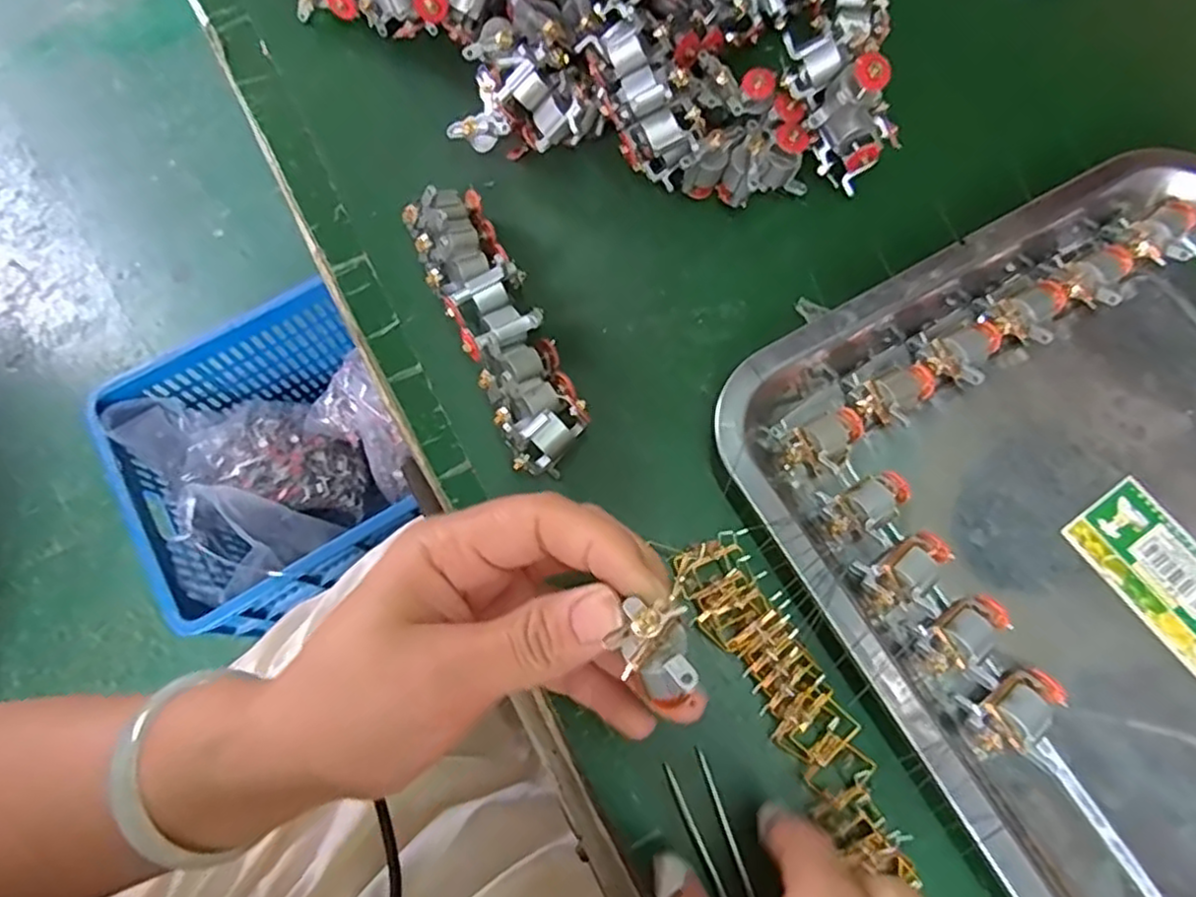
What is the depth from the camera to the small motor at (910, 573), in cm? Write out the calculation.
Edges: (863, 600), (950, 547)
Actual size across the view ≈ 3.8 cm
Size in pixels = √((950 - 863)² + (600 - 547)²) = 102 px
Focal length ≈ 700 px
Distance from the camera = focal length · actual size / size in pixels = 700 · 3.8 / 102 = 26.1 cm
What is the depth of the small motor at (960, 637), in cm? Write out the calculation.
Edges: (917, 675), (1000, 603)
Actual size across the view ≈ 4.0 cm
Size in pixels = √((1000 - 917)² + (675 - 603)²) = 110 px
Distance from the camera = focal length · actual size / size in pixels = 700 · 4.0 / 110 = 25.5 cm
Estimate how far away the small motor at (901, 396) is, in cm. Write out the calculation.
Edges: (859, 412), (938, 378)
Actual size across the view ≈ 3.5 cm
Size in pixels = √((938 - 859)² + (412 - 378)²) = 86 px
Distance from the camera = focal length · actual size / size in pixels = 700 · 3.5 / 86 = 28.5 cm
